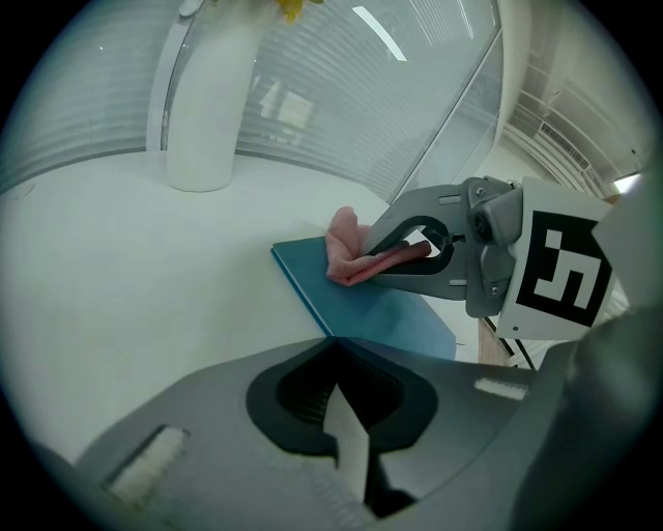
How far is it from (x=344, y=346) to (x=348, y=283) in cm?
6.5

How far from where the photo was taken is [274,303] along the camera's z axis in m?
0.122

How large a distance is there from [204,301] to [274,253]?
0.077m

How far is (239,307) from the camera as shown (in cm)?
10.6

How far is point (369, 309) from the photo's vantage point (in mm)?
152

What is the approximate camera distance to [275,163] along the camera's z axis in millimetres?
362

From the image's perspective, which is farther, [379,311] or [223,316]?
[379,311]

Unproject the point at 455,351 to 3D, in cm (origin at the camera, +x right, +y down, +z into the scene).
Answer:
(17.4, 12.3, 16.7)

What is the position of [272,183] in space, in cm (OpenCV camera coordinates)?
(-11.0, -15.3, 27.2)

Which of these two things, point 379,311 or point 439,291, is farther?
point 379,311

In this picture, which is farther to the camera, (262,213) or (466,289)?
(262,213)

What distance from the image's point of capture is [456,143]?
0.833 m

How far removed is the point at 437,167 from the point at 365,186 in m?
0.802

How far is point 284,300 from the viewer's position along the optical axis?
0.128 metres

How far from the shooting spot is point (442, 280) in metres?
0.116

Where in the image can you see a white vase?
[208, 115]

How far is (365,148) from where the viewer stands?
1.691ft

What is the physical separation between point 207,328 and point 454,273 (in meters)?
0.188
